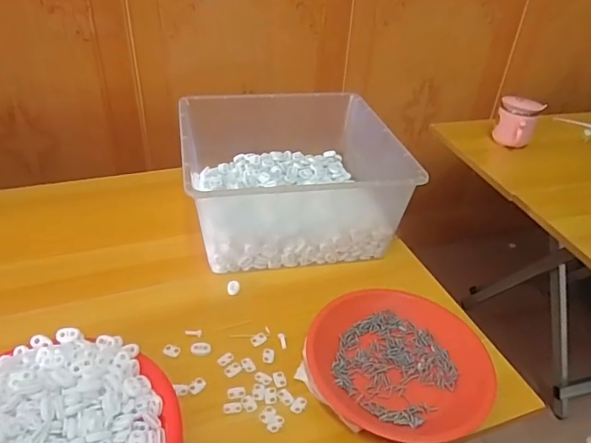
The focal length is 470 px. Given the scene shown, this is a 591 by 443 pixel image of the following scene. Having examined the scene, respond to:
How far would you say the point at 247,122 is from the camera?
788 millimetres

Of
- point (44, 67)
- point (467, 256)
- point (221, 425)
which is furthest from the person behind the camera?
point (467, 256)

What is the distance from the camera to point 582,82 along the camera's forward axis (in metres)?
1.220

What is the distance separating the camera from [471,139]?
97.7cm

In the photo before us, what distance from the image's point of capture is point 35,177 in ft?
3.024

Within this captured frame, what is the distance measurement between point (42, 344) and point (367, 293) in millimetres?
355

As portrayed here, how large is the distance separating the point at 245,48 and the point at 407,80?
0.389m

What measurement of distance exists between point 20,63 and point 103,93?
137 millimetres

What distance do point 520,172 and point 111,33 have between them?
3.297ft

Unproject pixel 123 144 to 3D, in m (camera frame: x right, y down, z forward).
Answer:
(-0.347, -0.155, 0.953)

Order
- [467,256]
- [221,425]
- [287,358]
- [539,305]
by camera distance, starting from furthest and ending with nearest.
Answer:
[467,256] → [539,305] → [287,358] → [221,425]

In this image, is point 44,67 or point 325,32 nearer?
point 44,67

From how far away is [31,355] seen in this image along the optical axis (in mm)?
455

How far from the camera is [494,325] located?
1.250 meters

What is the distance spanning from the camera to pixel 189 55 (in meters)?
0.908

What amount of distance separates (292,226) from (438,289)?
21.3 cm

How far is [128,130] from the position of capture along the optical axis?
37.09 inches

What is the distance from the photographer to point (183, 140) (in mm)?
618

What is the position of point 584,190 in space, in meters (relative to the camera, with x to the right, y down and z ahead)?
(0.719, -0.077, 1.171)

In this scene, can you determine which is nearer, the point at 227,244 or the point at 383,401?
the point at 383,401

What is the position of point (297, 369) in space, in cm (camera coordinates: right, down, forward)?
(0.2, 16.0, 50.9)

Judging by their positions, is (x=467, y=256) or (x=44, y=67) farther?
(x=467, y=256)

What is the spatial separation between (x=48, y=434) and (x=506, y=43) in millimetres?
1139
